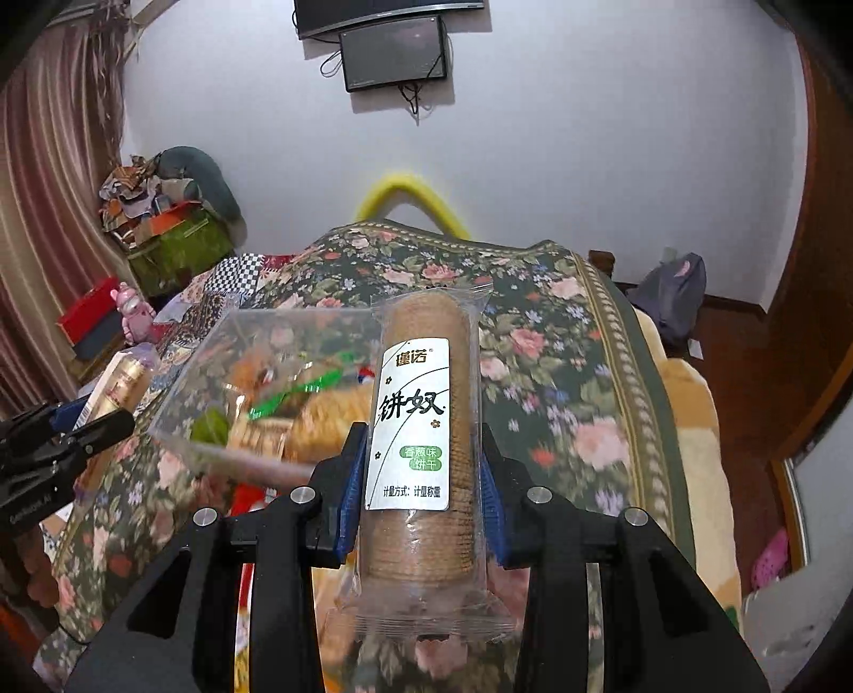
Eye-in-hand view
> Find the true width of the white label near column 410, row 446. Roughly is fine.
1 inch
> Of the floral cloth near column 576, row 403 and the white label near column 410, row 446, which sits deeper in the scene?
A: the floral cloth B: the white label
A
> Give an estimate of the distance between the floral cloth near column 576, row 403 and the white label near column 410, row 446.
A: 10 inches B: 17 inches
A
